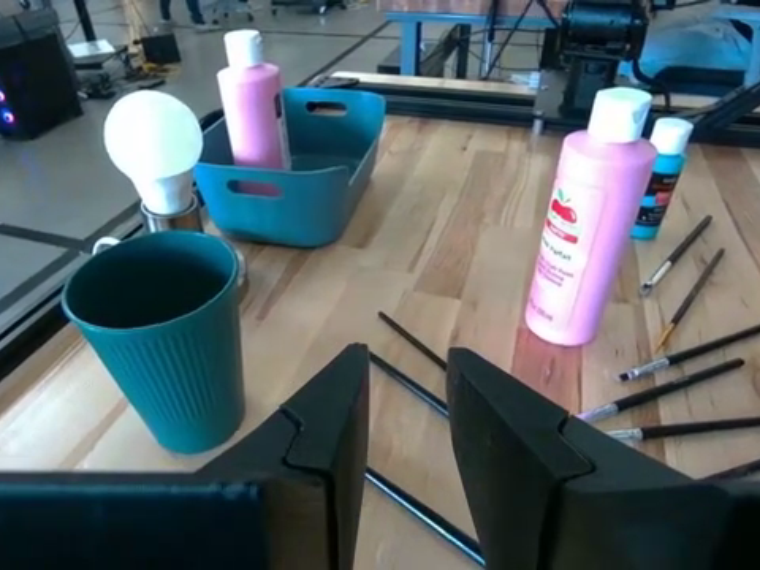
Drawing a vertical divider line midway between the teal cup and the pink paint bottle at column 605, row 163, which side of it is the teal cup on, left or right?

Left.

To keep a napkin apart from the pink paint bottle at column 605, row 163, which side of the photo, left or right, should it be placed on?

Left.

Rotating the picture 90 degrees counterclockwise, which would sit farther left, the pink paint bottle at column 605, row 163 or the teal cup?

The pink paint bottle.

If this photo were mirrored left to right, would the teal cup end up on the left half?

No.

